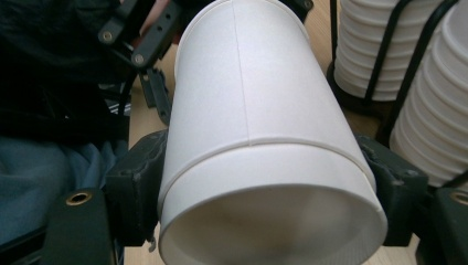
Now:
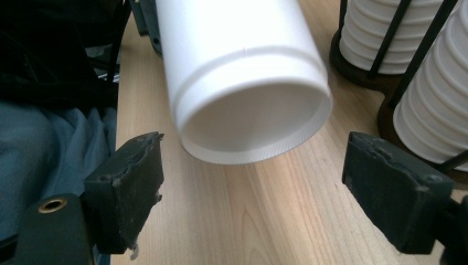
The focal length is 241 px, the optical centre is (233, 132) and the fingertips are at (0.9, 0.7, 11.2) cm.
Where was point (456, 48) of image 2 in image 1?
[433, 82]
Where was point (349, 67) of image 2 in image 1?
[345, 96]
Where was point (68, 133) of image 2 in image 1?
[84, 167]
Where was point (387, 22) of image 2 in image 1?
[374, 56]
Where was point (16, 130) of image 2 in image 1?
[37, 168]
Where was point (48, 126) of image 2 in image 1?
[65, 162]
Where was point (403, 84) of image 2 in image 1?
[394, 111]
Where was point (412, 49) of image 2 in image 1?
[399, 78]
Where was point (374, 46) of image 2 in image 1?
[365, 77]
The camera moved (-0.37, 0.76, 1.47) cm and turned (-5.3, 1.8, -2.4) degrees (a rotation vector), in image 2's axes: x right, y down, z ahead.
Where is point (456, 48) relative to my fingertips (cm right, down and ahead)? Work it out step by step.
Match in image 1: (433, 82)
Lens distortion: small
Without the rotation = (433, 82) rotated by (5.3, -1.8, 2.4) degrees = (427, 68)
Parallax in x = 427 - 456 = -29 px
Pixels from centre = 427 - 233 = 194 px
Depth = (focal length * move right - pixels from centre * move ahead) / parallax = (241 * (-0.37) - 194 * 1.47) / (-29) = (-89.17 - 285.18) / (-29) = -374.35 / (-29) = 12.9 cm
Right of the camera = (x - centre x) * depth / focal length = (456 - 233) * 12.9 / 241 = 11.9 cm
Down from the camera = (y - centre y) * depth / focal length = (48 - 132) * 12.9 / 241 = -4.5 cm
From the fingertips = (right, down, depth) - fingertips = (11.9, -4.5, 12.9) - (0.9, 0.7, 11.2) = (11.0, -5.2, 1.7) cm
Between the fingers? no
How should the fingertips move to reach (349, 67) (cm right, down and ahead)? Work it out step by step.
Match in image 1: (345, 96)
Lens distortion: small
Without the rotation = (345, 96) rotated by (5.3, -1.8, 2.4) degrees = (340, 78)
Parallax in y = 78 - 67 = 11 px
Pixels from centre = 78 - 132 = -54 px
Depth = (focal length * move down - pixels from centre * move ahead) / parallax = (241 * 0.76 - (-54) * 1.47) / 11 = (183.16 - (-79.38)) / 11 = 262.54 / 11 = 23.9 cm
Right of the camera = (x - centre x) * depth / focal length = (349 - 233) * 23.9 / 241 = 11.5 cm
Down from the camera = (y - centre y) * depth / focal length = (67 - 132) * 23.9 / 241 = -6.4 cm
From the fingertips = (right, down, depth) - fingertips = (11.5, -6.4, 23.9) - (0.9, 0.7, 11.2) = (10.6, -7.1, 12.7) cm
Between the fingers? no
